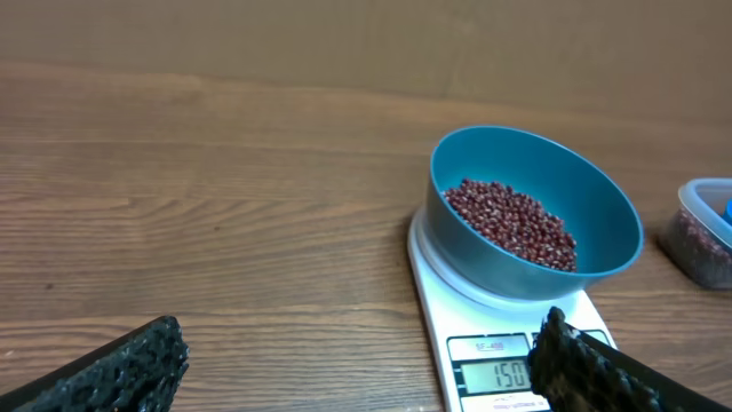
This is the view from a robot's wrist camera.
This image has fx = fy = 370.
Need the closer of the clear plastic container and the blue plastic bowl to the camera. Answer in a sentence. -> The blue plastic bowl is nearer the lens.
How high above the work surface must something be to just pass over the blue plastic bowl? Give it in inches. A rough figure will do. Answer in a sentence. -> It reaches 4 inches.
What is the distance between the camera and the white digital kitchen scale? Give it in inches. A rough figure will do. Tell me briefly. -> Approximately 11 inches.
